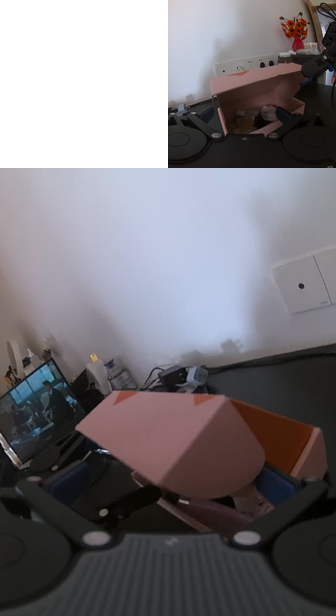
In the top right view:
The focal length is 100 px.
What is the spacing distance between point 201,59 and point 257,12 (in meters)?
0.51

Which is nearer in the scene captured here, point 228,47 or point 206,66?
point 206,66

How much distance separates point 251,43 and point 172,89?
1.707 ft

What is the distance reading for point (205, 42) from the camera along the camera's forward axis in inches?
16.14

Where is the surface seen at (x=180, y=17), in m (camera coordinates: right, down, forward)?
(-0.354, -0.343, 0.299)

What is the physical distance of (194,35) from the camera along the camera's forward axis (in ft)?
1.21

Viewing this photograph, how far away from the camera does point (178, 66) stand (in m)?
0.35

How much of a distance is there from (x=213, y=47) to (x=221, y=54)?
0.186 feet

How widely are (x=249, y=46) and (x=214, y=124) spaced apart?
1.573 ft

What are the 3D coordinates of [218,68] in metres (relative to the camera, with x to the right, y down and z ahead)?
(-0.171, -0.080, 0.465)

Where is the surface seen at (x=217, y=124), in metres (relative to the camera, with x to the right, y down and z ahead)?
(-0.097, 0.119, 0.250)

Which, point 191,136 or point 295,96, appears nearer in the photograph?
point 191,136

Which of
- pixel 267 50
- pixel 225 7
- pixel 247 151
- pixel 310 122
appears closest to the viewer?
pixel 247 151

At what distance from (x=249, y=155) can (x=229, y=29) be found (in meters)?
0.56

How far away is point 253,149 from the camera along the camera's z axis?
0.05m

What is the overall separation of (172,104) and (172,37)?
0.33 meters

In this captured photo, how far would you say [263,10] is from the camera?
1.913 ft

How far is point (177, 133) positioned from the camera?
47 millimetres

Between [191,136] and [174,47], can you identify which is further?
[174,47]

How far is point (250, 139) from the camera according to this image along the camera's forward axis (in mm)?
56

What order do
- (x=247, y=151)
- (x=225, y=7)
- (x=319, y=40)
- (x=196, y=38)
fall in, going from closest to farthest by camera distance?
(x=247, y=151) → (x=196, y=38) → (x=225, y=7) → (x=319, y=40)

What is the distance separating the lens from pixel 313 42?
3.657ft

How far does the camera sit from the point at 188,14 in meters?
0.32
